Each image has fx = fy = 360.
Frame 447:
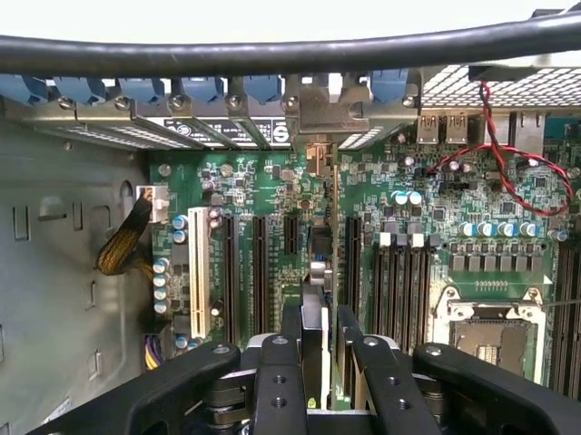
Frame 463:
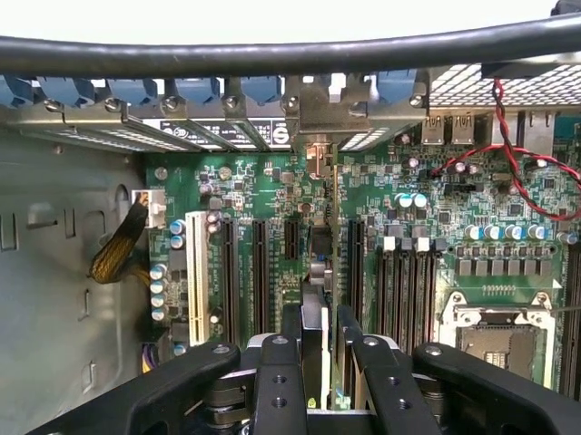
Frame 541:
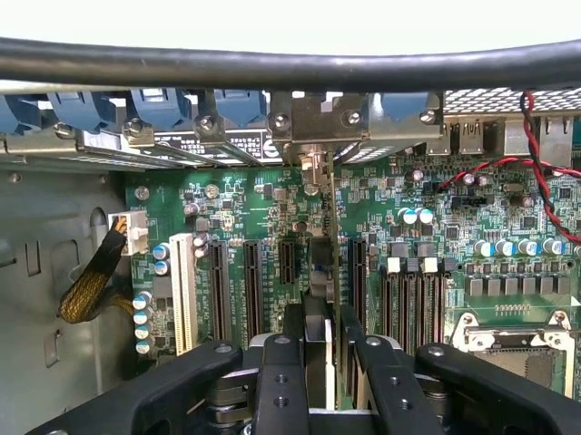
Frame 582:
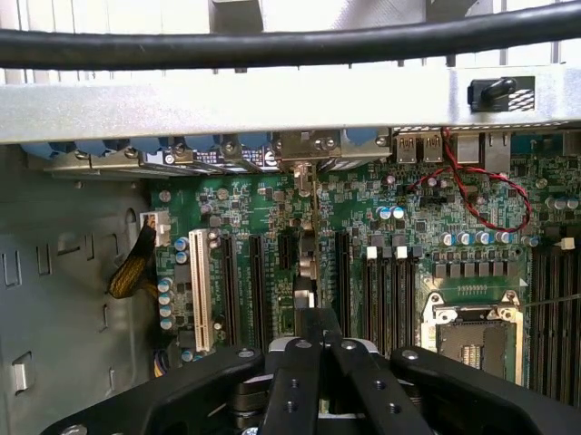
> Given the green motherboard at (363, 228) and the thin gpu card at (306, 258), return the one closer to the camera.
the thin gpu card
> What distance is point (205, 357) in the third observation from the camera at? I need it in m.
0.099 m
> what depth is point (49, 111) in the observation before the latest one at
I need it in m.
0.098 m
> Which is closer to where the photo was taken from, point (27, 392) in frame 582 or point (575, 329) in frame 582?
point (27, 392) in frame 582
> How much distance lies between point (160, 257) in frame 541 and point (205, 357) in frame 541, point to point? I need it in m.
0.124 m
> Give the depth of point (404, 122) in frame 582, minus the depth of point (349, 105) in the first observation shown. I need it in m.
-0.023 m
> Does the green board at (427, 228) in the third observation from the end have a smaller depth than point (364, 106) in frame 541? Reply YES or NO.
NO
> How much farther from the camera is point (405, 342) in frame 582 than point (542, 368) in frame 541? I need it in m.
0.045 m
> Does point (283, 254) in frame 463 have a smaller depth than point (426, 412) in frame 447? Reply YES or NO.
NO
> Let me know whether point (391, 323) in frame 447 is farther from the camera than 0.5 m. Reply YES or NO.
NO
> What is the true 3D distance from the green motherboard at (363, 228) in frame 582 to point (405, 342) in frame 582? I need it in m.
0.091 m
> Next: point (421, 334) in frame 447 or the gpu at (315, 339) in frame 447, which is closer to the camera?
the gpu at (315, 339) in frame 447
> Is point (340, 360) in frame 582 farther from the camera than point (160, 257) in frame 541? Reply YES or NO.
NO
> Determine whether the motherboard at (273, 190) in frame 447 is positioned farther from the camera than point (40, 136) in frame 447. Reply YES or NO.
YES
